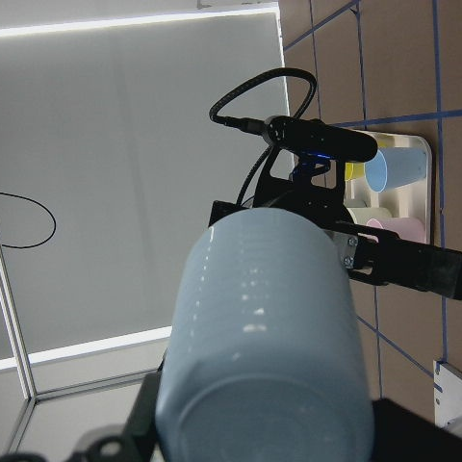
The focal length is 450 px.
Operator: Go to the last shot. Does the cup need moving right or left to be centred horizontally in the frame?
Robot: left
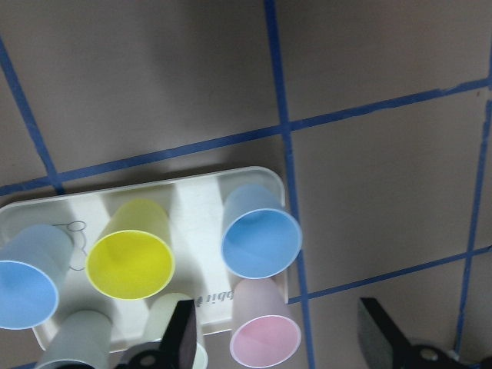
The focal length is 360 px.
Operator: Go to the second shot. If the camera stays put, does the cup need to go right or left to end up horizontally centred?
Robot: right
